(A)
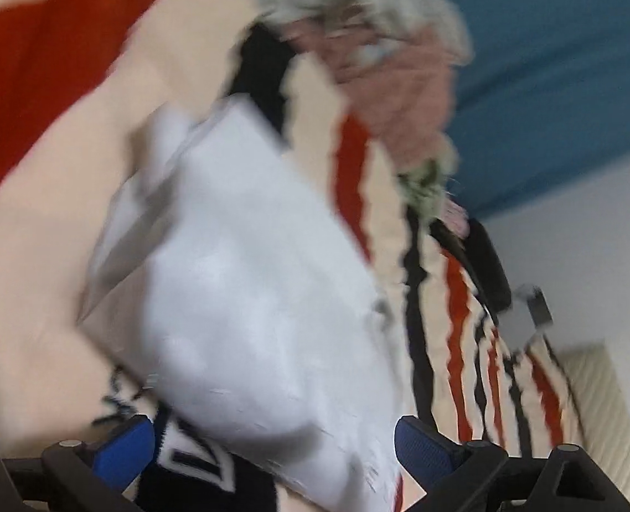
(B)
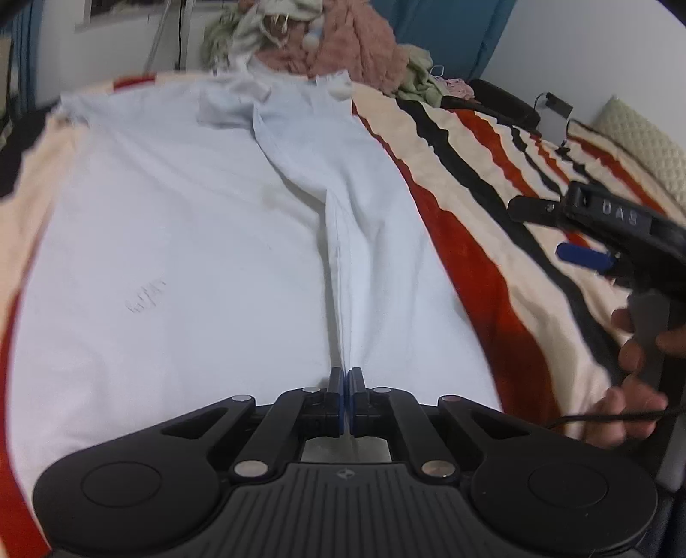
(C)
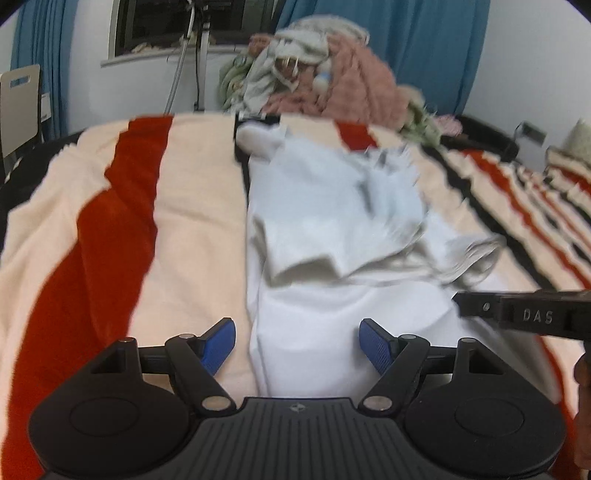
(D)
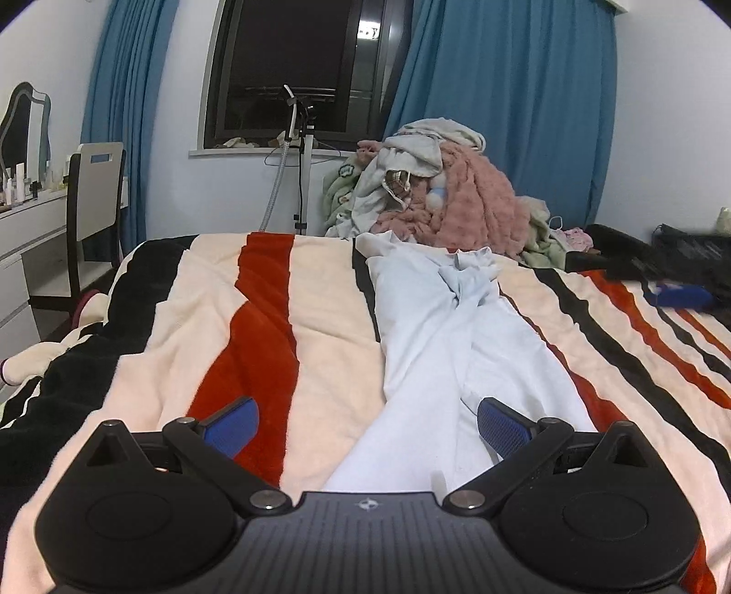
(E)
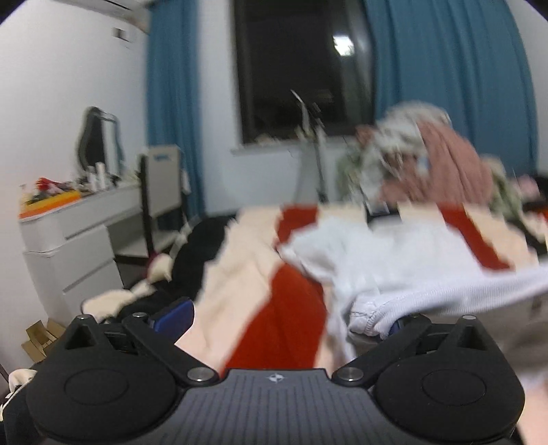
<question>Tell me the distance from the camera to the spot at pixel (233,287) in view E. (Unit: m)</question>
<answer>0.33 meters</answer>
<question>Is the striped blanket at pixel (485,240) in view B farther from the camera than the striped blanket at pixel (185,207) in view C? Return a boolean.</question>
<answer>true</answer>
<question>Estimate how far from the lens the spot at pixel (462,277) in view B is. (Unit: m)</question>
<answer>0.31 meters</answer>
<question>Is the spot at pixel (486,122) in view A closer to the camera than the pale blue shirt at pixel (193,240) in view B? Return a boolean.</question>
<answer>false</answer>
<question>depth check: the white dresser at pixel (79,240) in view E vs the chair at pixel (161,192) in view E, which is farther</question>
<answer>the chair</answer>
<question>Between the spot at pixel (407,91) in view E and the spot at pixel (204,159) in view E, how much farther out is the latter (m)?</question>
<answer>0.59 meters</answer>
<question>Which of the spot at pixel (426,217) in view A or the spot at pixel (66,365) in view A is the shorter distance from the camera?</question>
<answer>the spot at pixel (66,365) in view A</answer>
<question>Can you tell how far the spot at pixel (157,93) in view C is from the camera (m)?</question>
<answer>1.24 meters</answer>
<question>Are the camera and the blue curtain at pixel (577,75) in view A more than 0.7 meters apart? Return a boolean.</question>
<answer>true</answer>
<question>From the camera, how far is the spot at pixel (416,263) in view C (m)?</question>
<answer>0.20 meters</answer>
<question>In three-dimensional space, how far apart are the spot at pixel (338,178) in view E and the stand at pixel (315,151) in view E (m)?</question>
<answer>0.29 meters</answer>
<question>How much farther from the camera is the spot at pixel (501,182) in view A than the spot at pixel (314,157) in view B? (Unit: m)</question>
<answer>1.73 meters</answer>
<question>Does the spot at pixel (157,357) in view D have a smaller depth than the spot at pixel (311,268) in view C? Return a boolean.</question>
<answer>false</answer>
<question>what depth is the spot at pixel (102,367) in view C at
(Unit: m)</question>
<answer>0.07 meters</answer>
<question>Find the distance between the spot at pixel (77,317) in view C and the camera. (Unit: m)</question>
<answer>0.13 meters</answer>
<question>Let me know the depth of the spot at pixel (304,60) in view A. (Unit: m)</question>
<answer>0.60 meters</answer>
